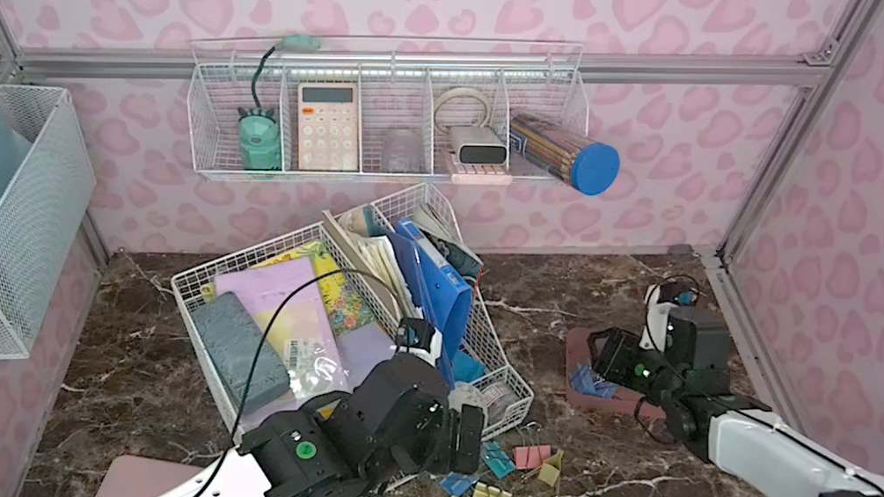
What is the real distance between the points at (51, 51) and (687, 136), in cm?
99.7
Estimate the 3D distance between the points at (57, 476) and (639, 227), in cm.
106.6
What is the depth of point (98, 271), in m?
1.267
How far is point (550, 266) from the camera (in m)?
1.220
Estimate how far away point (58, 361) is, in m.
1.136
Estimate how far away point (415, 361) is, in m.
0.566
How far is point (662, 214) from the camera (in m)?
1.214
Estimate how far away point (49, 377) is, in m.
1.114
